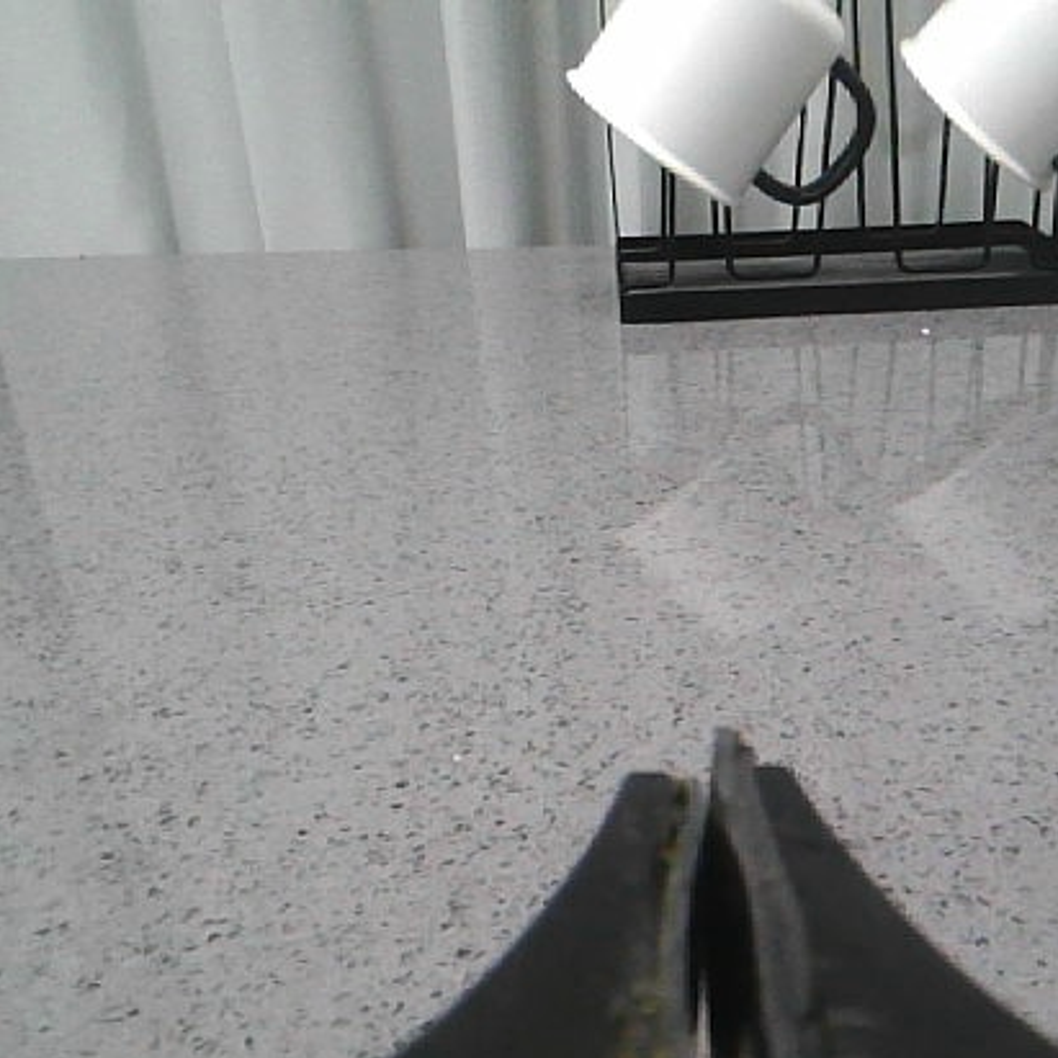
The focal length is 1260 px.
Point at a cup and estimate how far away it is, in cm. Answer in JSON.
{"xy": [701, 78], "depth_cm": 50.7}
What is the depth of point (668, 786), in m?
0.114
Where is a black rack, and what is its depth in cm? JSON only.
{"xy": [969, 258], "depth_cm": 68.2}
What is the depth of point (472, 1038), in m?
0.072
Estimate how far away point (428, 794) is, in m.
0.259
